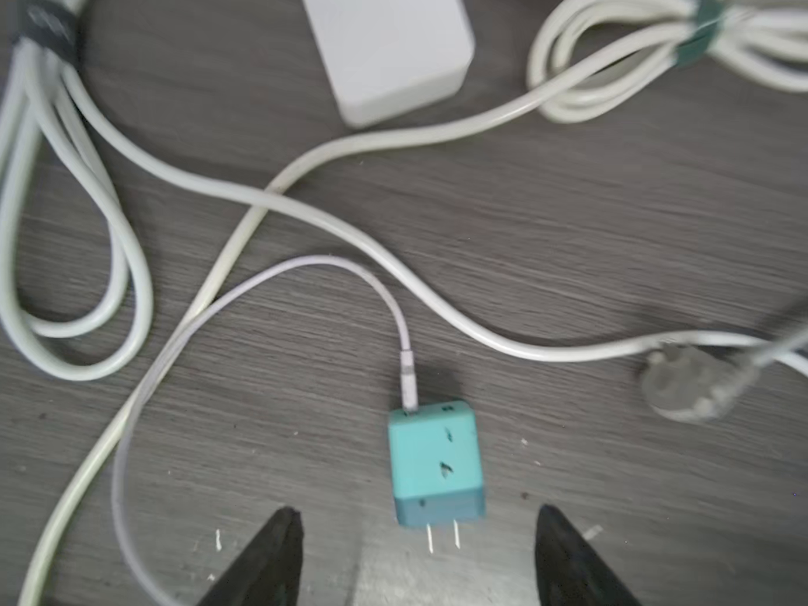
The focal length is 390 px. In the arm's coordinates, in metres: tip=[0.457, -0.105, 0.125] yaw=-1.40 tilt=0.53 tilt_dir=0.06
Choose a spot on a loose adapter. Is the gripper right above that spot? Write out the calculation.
Loose adapter: at (435, 458)
Where the gripper would land: (398, 445)
Error right in the picture: about 0.016 m
Error up in the picture: about -0.005 m
Picture right, in the arm's axes = (cos(yaw), sin(yaw)) = (cos(-1.40), sin(-1.40)) = (0.170, -0.985)
Picture up, in the arm's axes = (-sin(yaw), cos(yaw)) = (0.985, 0.170)
Move = error right * picture right + error up * picture up = 0.016 * (0.170, -0.985) + (-0.005) * (0.985, 0.170) = (-0.002, -0.017) m
Goal = tip + move = (0.457, -0.105) + (-0.002, -0.017) = (0.455, -0.122) m
Length of the move = sqrt((-0.002)^2 + (-0.017)^2) = 0.017 m
Lined up (within 0.02 m)? 0.017 < 0.02, so yes
